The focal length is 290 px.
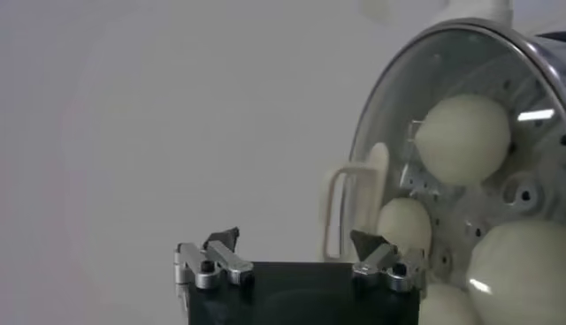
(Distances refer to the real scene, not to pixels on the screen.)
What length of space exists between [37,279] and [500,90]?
78.1cm

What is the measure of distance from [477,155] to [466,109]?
3.9 centimetres

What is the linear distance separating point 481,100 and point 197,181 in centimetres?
46.5

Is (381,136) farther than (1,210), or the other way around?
(1,210)

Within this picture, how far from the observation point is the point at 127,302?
1.823ft

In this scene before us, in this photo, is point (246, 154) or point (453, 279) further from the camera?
point (246, 154)

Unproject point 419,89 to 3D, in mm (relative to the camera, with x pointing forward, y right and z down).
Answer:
(302, 142, -81)

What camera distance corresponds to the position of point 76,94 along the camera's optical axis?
54.9cm

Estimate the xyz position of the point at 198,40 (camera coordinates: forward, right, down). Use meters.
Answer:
(0.547, -0.159, -0.239)

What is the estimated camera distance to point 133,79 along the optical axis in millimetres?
551

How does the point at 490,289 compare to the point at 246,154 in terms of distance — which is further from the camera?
the point at 246,154

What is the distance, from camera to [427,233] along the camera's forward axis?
302 mm

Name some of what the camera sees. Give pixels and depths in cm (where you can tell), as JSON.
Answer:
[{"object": "handle", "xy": [355, 205]}, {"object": "cover", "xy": [389, 132], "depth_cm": 33.5}]

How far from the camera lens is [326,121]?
573 millimetres

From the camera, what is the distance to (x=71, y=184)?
555mm

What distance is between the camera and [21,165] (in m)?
0.551

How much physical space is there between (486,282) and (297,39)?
50.4cm

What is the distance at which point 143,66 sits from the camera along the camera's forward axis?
0.550 metres
